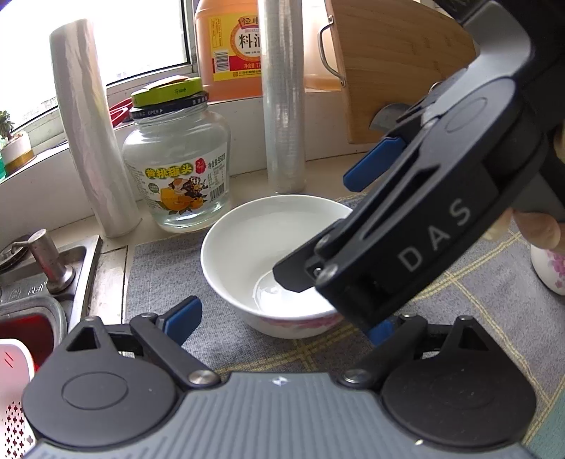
The 3D distance between the point at (109,242) and the point at (365,52) comes to 39.1cm.
Looking through the camera, the point at (219,147) is about 23.6cm away.
From where the picture was taken, the point at (109,242) is about 26.1cm away.
Looking through the camera, the point at (152,61) is about 33.7cm away.
